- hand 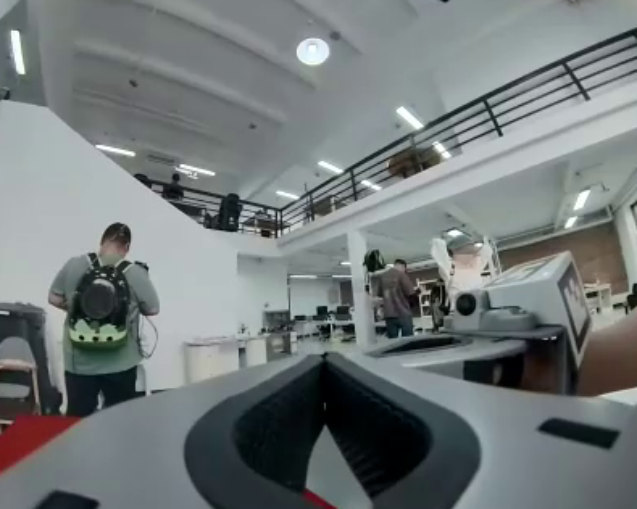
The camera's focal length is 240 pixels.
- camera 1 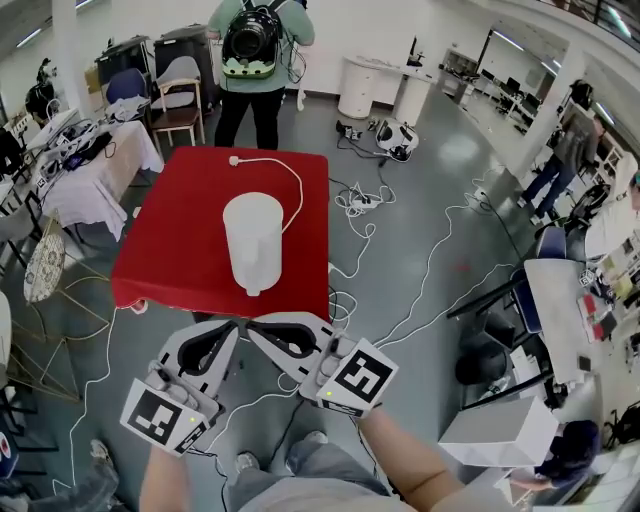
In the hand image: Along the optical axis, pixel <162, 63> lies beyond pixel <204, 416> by 324 centimetres.
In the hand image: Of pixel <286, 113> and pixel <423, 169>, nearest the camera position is pixel <423, 169>.
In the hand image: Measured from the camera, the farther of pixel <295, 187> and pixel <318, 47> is pixel <295, 187>.
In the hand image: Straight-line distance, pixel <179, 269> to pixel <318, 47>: 401 centimetres.
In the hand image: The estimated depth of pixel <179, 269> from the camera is 308 centimetres.
